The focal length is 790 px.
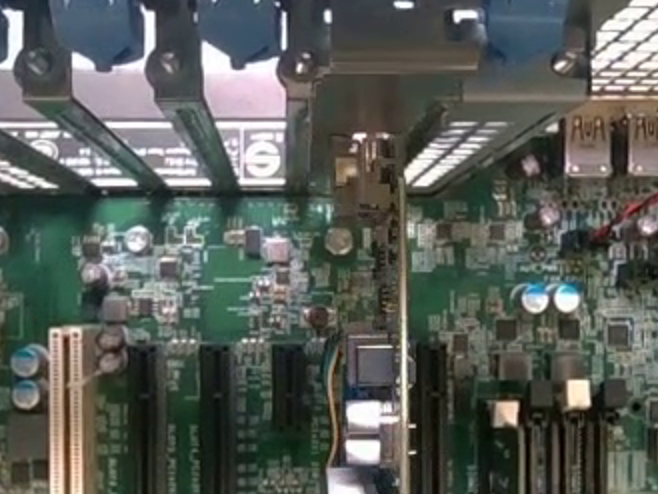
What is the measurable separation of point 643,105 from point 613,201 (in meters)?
0.03

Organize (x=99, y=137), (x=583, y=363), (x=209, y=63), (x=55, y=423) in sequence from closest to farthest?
(x=209, y=63) < (x=99, y=137) < (x=55, y=423) < (x=583, y=363)

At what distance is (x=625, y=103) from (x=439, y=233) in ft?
0.20

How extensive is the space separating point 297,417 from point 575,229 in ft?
0.32

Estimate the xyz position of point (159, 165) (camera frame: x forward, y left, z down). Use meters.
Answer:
(0.192, 0.041, -0.020)

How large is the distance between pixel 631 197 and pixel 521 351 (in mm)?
56

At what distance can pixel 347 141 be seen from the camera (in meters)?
0.16

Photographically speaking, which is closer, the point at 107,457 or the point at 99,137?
the point at 99,137

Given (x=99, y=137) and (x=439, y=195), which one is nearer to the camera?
(x=99, y=137)

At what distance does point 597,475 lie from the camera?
0.749ft

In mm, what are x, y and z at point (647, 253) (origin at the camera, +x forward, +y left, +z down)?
(235, -94, 2)

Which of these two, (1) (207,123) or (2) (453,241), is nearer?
(1) (207,123)

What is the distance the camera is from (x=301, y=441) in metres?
0.23

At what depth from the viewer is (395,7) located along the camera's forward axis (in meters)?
0.12

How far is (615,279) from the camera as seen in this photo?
9.25 inches

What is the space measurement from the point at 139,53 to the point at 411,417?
5.66 inches

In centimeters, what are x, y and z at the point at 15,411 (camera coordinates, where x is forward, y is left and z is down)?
(21.9, 9.0, 4.7)

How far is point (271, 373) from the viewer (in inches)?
8.96

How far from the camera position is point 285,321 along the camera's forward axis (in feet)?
0.75

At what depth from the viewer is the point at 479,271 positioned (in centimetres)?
23.3

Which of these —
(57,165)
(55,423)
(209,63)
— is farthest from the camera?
(55,423)

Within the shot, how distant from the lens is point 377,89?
0.13 meters
